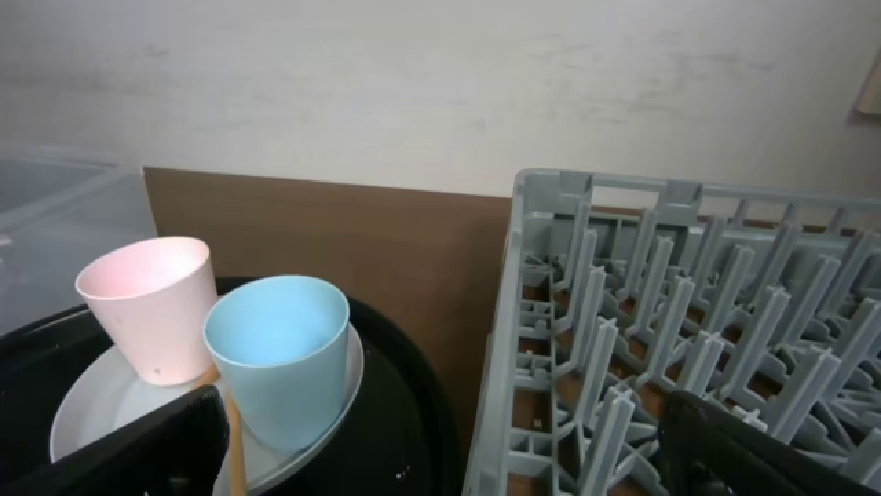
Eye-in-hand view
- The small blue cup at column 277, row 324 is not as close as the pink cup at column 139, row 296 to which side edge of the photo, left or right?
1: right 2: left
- 2
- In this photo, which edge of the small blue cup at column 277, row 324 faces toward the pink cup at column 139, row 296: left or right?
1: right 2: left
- 2
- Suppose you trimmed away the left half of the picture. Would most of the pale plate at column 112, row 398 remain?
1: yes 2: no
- 2
